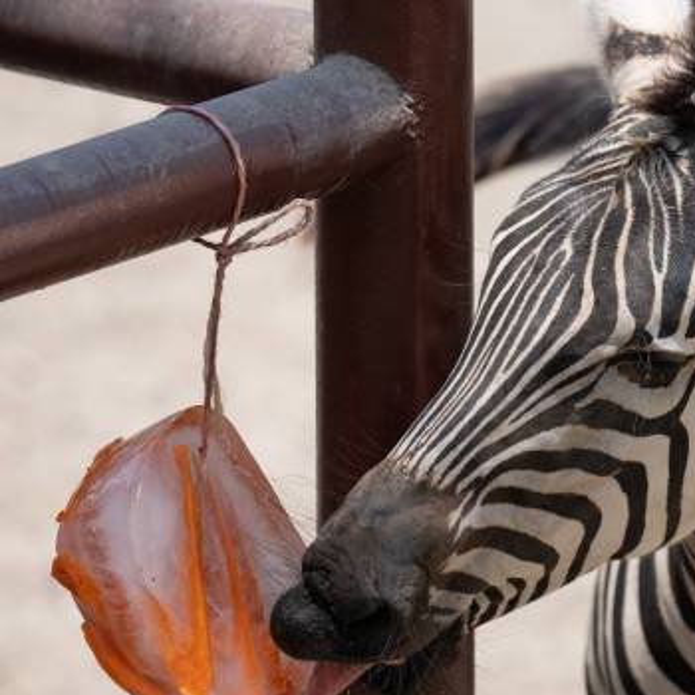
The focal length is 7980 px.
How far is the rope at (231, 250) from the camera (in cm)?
489.3
